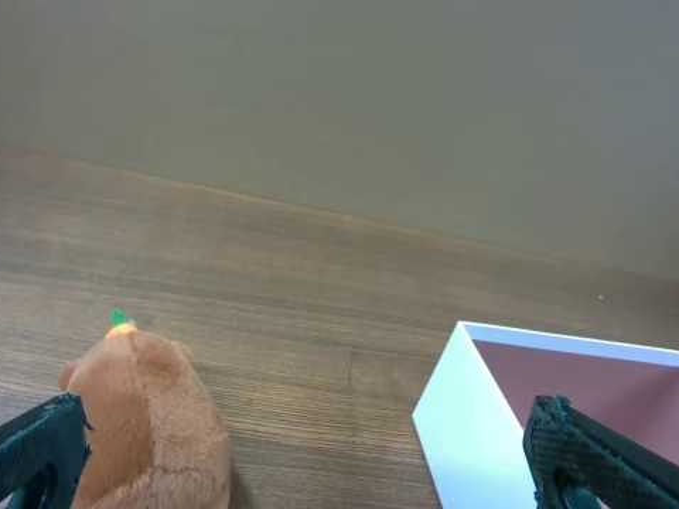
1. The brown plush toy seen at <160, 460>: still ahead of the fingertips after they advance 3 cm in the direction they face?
Yes.
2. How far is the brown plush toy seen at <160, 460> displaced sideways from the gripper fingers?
6.1 cm left.
